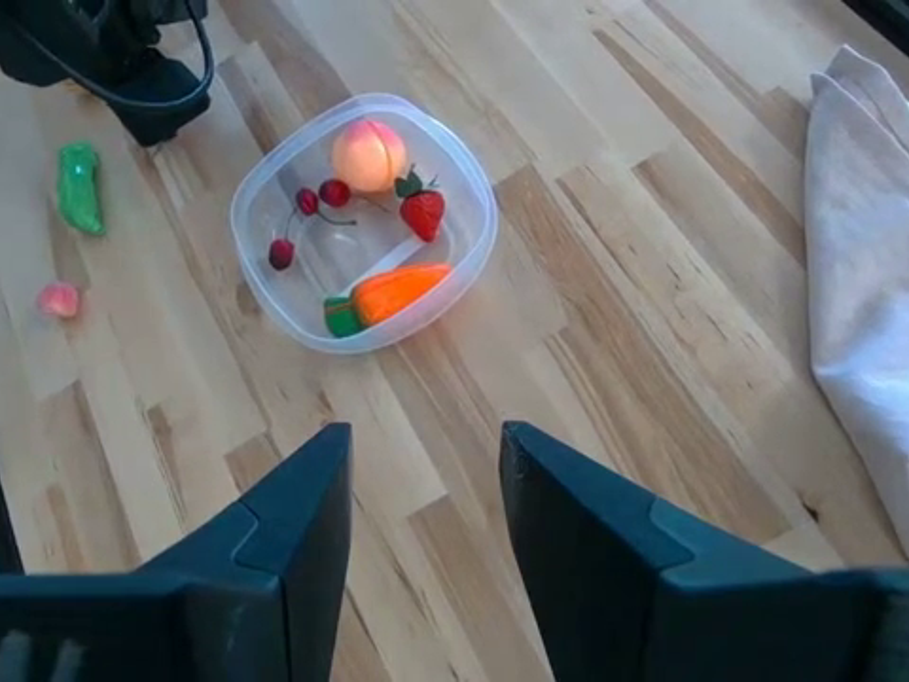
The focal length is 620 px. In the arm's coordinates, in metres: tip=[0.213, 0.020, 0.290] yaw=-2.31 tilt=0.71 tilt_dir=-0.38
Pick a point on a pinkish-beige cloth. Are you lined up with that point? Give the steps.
Pinkish-beige cloth: pixel (887, 188)
Where the gripper would land, going straight down: (528, 510)
Error right in the picture ≈ 0.230 m
Error up in the picture ≈ 0.190 m
Picture right, in the arm's axes = (cos(yaw), sin(yaw)) = (cos(-2.31), sin(-2.31)) = (-0.674, -0.739)
Picture up, in the arm's axes = (-sin(yaw), cos(yaw)) = (0.739, -0.674)
Move = error right * picture right + error up * picture up = 0.230 * (-0.674, -0.739) + 0.190 * (0.739, -0.674) = (-0.015, -0.298) m
Goal = tip + move = (0.213, 0.020) + (-0.015, -0.298) = (0.198, -0.278) m
Distance to move = sqrt((-0.015)^2 + (-0.298)^2) = 0.298 m
Lined up (within 0.02 m)? 0.298 >= 0.02, so no
